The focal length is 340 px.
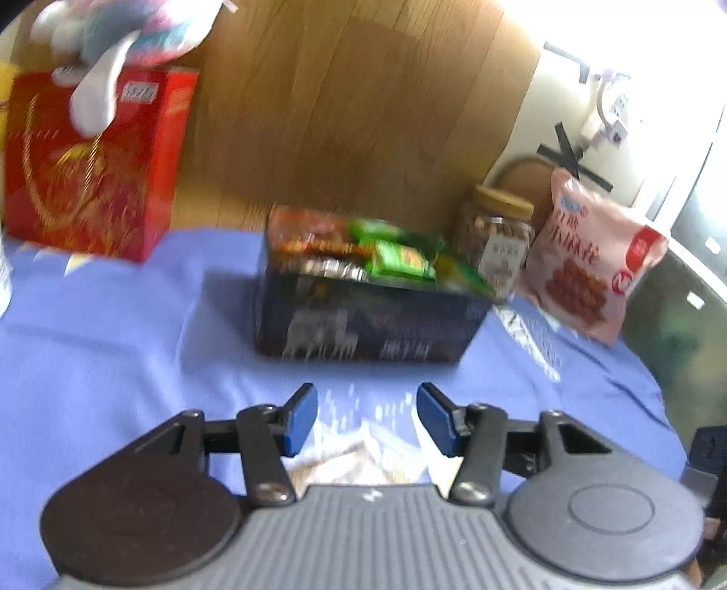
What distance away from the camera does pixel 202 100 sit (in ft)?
0.996

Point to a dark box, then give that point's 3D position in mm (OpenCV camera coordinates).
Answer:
(363, 317), at (-7, 5, 257)

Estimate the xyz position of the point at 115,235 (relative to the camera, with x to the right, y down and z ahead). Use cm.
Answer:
(-25.6, -7.6, 25.8)

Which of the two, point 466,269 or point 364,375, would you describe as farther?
point 466,269

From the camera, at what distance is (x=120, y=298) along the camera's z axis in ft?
0.764

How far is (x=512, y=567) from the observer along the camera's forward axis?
0.123 ft

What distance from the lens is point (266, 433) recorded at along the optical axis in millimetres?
81

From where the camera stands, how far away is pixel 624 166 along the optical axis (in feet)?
1.608

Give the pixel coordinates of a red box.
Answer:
(91, 167)

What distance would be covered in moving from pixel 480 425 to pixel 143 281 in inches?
11.94

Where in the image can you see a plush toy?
(122, 36)

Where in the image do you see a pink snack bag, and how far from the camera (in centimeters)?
[590,268], 44.3 centimeters

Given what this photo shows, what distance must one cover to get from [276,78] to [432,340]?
1.107 feet

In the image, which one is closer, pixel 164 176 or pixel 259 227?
pixel 164 176

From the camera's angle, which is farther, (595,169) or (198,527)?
(595,169)

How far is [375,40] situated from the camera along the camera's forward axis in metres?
0.297

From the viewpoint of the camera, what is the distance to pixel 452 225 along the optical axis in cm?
49.9

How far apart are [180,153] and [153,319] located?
235 mm

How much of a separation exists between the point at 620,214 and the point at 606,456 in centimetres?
52.1

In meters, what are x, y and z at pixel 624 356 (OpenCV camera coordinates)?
(0.450, 0.080, 0.475)

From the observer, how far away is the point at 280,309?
23.1 centimetres

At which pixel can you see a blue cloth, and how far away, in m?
[113,341], 0.201 m

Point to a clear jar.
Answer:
[497, 240]
